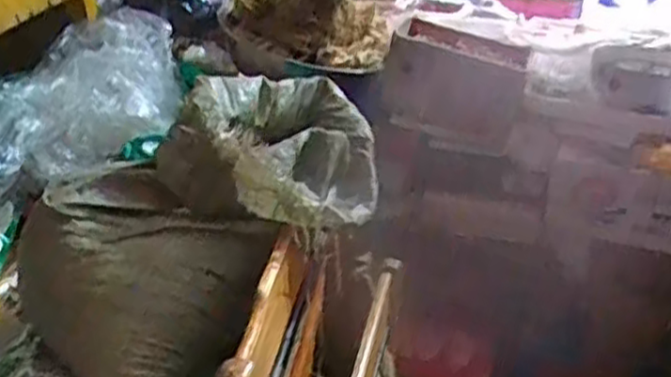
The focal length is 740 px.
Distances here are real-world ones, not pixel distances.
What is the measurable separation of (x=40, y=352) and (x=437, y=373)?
0.790 m

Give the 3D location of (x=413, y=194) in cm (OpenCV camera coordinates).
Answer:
(14.0, 1.0, 133.7)

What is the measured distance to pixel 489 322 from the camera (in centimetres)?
135.2

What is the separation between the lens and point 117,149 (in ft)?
3.776

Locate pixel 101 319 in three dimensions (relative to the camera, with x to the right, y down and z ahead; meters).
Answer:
(-0.246, 0.137, 0.767)

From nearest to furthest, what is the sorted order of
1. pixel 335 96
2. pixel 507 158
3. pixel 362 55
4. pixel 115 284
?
pixel 115 284 → pixel 335 96 → pixel 507 158 → pixel 362 55

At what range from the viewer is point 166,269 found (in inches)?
31.94

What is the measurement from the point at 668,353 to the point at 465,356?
0.352 metres

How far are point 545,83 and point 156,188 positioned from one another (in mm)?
750

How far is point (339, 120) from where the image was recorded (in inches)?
41.34

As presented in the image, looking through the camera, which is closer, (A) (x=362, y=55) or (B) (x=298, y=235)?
(B) (x=298, y=235)

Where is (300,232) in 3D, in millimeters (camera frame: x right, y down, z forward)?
(-40, 50, 826)

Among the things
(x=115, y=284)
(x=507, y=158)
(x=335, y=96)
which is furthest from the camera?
(x=507, y=158)

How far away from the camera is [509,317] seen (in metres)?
1.335

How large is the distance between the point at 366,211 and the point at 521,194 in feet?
1.266

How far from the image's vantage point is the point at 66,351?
0.763 meters

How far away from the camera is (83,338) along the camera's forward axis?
0.760 meters

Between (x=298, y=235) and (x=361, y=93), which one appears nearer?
(x=298, y=235)

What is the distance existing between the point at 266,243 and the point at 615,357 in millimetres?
720

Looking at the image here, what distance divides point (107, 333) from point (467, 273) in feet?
2.443

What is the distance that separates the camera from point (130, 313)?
77.7 cm

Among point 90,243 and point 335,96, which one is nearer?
point 90,243

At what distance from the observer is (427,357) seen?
143.2cm
